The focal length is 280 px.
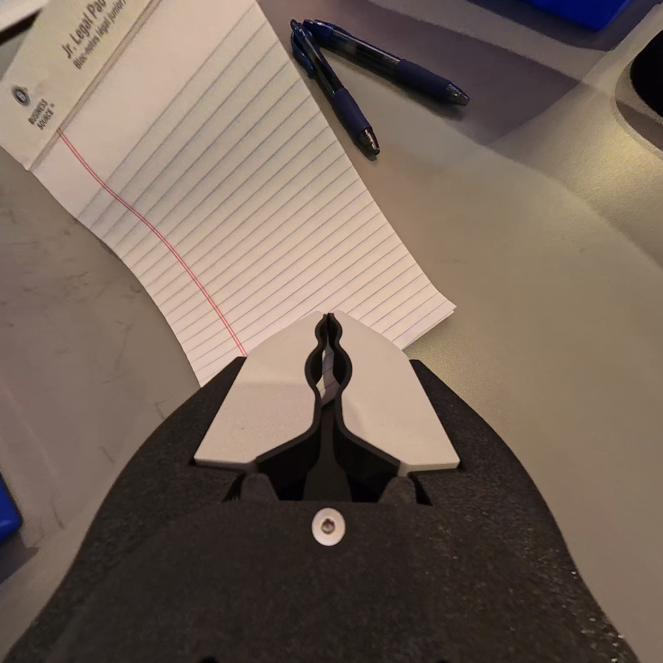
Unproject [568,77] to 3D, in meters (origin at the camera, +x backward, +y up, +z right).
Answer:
(-0.190, 0.174, 0.163)

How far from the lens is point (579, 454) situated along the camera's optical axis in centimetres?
12.8

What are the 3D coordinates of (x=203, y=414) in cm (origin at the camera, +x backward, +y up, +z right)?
(-7.4, -2.2, -3.4)

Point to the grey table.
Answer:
(502, 287)

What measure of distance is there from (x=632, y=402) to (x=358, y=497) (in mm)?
138

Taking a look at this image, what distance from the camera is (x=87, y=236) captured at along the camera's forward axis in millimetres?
177

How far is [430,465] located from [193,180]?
0.189 metres

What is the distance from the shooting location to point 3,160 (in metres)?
0.199

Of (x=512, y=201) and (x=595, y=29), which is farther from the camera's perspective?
(x=595, y=29)

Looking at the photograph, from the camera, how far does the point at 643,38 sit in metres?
0.196

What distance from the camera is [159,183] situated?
166 millimetres

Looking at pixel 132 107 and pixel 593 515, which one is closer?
pixel 593 515

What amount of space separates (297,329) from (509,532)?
8.5 cm

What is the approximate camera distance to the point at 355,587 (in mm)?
43

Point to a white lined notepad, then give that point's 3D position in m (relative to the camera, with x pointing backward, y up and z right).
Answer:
(222, 187), at (-0.165, 0.085, -0.065)

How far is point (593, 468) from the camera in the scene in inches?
4.96

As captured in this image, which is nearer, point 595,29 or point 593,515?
point 593,515

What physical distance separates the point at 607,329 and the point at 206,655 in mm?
195

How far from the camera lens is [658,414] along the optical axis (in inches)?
5.13
